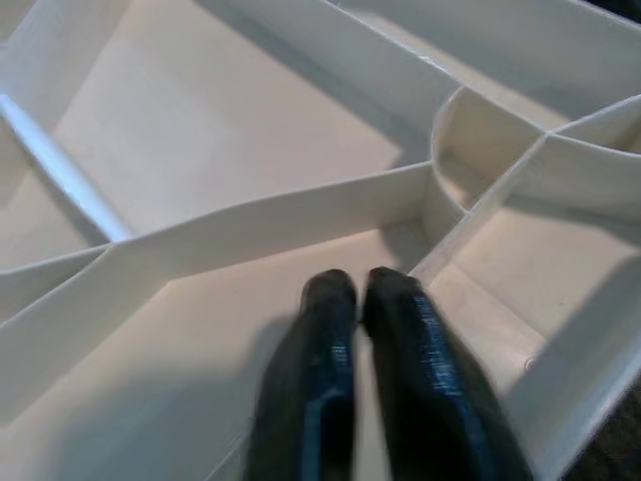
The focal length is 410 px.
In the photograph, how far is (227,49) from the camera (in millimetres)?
202

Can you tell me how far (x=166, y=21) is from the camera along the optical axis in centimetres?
21.4

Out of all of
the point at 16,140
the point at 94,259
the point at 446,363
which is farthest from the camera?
the point at 16,140

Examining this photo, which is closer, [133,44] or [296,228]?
[296,228]

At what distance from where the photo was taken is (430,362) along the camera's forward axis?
0.063 meters

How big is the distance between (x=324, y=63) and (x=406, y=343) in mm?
156

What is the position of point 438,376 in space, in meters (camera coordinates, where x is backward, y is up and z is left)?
(-0.061, -0.021, -0.016)

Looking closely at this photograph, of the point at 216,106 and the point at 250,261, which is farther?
the point at 216,106

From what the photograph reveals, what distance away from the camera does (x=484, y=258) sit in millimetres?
135

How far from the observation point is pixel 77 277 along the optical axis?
0.394 feet

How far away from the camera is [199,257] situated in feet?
0.449

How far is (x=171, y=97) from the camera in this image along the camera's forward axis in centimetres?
19.6

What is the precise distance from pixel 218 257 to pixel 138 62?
134 mm

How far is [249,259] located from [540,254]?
0.319 feet

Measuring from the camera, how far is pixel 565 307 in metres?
0.135

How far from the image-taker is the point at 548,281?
0.445 feet

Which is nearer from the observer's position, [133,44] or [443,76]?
[443,76]

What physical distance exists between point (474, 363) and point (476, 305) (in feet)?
0.239

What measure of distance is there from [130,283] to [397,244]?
9.1 centimetres

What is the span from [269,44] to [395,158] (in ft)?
0.296

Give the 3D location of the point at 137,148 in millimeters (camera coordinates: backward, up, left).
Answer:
(-186, 42, 89)

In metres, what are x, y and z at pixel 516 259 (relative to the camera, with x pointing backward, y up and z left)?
(-0.134, -0.007, -0.062)

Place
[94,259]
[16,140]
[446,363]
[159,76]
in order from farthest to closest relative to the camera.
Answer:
[159,76] → [16,140] → [94,259] → [446,363]
